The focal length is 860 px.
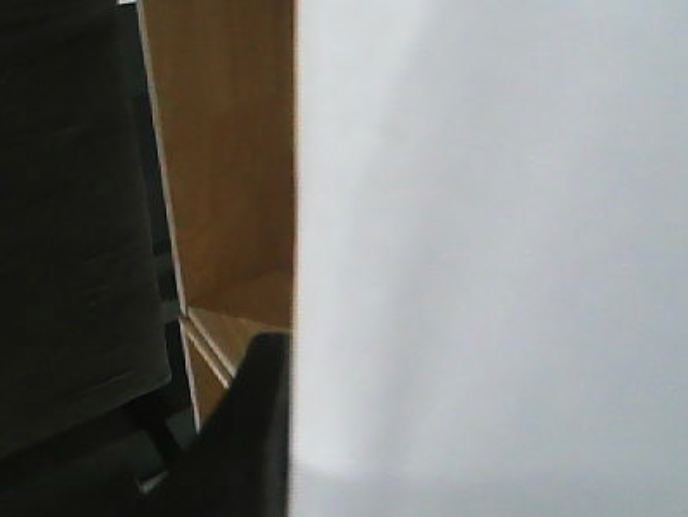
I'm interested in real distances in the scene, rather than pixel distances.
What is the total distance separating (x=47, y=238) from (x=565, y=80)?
1139mm

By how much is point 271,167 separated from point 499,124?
0.73 m

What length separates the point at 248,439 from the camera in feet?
0.30

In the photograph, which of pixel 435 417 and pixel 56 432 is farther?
pixel 56 432

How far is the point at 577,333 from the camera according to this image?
6.6 cm

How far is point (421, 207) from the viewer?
7.0cm

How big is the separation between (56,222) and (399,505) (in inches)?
43.61

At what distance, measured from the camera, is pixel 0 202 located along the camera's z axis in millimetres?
1073

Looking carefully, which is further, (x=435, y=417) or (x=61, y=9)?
(x=61, y=9)

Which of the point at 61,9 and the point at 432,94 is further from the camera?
the point at 61,9

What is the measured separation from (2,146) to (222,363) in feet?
1.60

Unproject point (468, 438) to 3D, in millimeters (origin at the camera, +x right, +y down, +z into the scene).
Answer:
(10, 15, 75)

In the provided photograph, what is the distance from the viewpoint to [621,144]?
0.06 m

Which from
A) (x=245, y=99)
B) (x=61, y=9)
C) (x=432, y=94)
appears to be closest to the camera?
(x=432, y=94)

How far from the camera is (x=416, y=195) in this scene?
0.07 m

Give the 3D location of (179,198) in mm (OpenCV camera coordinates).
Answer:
(-144, -52, 744)

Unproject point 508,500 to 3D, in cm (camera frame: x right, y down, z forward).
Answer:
(1.4, 2.0, 7.5)

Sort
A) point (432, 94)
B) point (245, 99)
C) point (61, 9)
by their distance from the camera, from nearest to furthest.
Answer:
point (432, 94) < point (245, 99) < point (61, 9)

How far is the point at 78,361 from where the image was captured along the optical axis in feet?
3.97

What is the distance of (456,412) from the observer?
75 mm

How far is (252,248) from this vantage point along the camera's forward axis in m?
0.81
